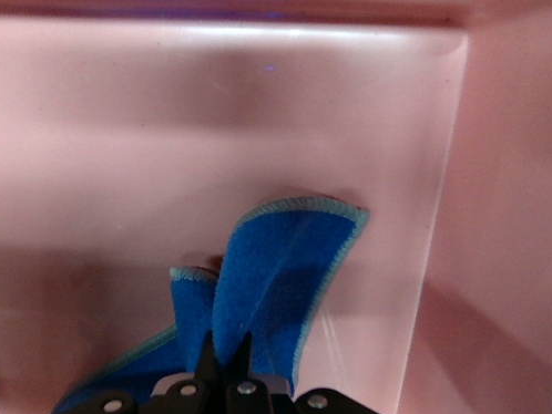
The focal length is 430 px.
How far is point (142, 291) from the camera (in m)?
0.209
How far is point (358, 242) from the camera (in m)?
0.195
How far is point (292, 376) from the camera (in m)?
0.169
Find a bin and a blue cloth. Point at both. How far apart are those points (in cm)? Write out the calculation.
Bin: at (113, 90), depth ≈ 17.4 cm
Blue cloth: at (288, 247), depth ≈ 16.6 cm
Gap in the image plane ≈ 9.5 cm
Depth gap = 17.4 - 16.6 = 0.8 cm
Straight-line distance = sqrt(gap in the image plane^2 + depth gap^2) = sqrt(9.5^2 + 0.8^2) = 9.5 cm
